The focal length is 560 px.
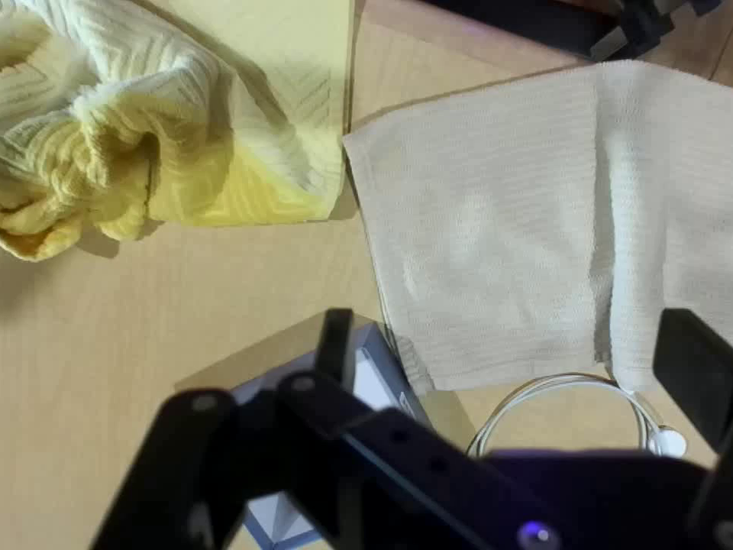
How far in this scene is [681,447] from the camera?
424mm

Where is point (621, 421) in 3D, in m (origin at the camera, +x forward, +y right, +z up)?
(0.431, 0.202, -0.116)

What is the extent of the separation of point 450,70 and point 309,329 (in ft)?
0.74

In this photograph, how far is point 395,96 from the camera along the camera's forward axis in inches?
15.77

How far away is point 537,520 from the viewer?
7.0cm

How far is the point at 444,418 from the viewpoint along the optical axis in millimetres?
453

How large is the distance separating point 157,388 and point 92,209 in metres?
0.16

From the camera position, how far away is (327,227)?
0.43 m

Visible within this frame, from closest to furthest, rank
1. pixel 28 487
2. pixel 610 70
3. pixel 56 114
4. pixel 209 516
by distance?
1. pixel 209 516
2. pixel 610 70
3. pixel 56 114
4. pixel 28 487

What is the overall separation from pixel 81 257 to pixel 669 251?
0.46m

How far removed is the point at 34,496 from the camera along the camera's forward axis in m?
0.54

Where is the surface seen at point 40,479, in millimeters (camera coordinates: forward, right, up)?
(533, -296, -187)

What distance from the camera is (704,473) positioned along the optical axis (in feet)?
0.29

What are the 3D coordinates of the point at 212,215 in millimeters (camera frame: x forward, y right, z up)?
(425, -114, 44)

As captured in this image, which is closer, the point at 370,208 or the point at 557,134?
the point at 557,134

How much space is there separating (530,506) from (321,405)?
49mm

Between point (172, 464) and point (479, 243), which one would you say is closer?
point (172, 464)

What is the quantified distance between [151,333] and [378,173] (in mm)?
235

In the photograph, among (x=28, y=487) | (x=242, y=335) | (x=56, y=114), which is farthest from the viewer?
(x=28, y=487)

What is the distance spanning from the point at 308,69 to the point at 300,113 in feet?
0.10

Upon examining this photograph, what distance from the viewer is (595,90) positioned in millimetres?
371

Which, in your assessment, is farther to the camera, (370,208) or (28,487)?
(28,487)

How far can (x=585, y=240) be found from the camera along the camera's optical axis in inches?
15.47
